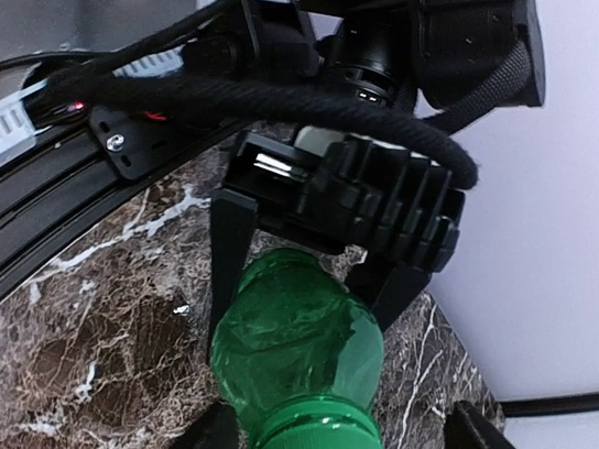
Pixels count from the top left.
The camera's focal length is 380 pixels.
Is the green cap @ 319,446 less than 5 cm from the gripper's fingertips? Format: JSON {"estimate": true}
